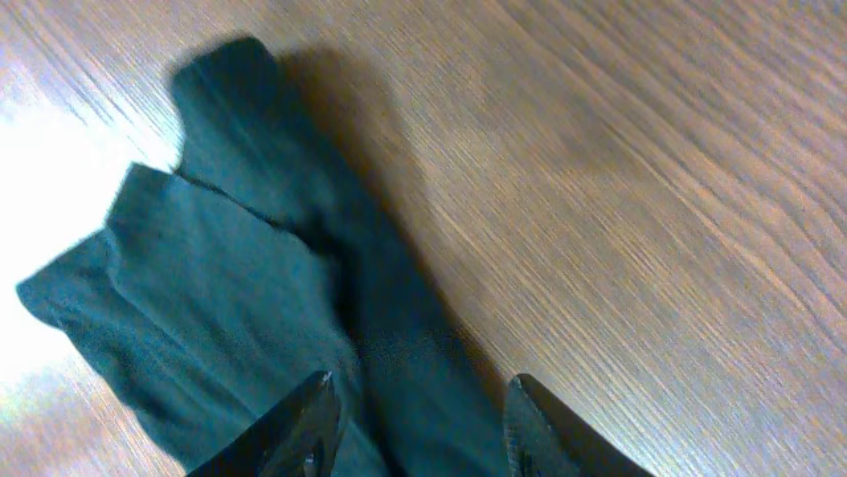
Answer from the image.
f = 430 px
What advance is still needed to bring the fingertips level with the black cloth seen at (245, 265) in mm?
81 millimetres

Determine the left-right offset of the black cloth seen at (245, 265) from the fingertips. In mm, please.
left: 71 millimetres

